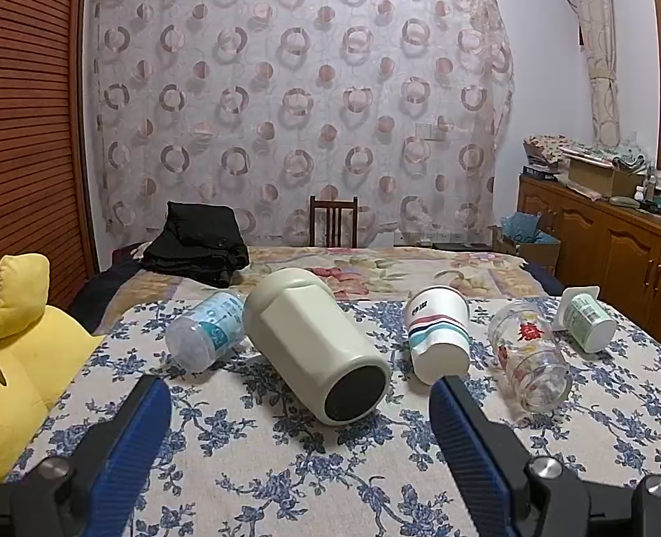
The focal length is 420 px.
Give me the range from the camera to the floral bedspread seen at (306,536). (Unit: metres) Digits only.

0.22

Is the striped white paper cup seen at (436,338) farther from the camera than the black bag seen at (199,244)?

No

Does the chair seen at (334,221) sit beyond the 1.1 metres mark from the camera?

Yes

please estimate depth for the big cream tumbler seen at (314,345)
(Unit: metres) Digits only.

0.31

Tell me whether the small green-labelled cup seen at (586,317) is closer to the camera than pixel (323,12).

Yes

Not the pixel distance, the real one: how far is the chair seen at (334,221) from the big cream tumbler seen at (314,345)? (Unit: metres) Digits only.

1.97

